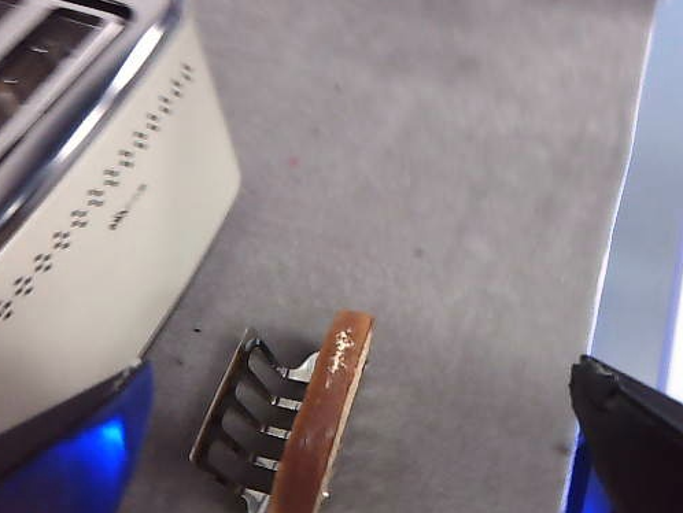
What's the straight distance from the spot at x=436, y=124 over to the spot at x=654, y=383? In inches, please. Reply in plain English.
That's roughly 10.3 inches.
Out of the spot at x=357, y=7 and the spot at x=436, y=124, which is closer in? Reply in plain English.
The spot at x=436, y=124 is nearer.
What depth would a depth sensor at the camera report for the spot at x=654, y=383? In inches, please. Reply in plain English.
The depth is 15.6 inches.
Check the photo: how much farther is the spot at x=192, y=198 than the spot at x=87, y=340? In inches, please. Reply in plain English.
The spot at x=192, y=198 is farther by 2.2 inches.
Guess how far the spot at x=381, y=130 is from the lens. In inches, please. Reply in plain English.
Around 20.6 inches.
Estimate the real-world distance between the spot at x=381, y=130 and the spot at x=192, y=198. In inches, please. Reply in plain English.
roughly 7.4 inches
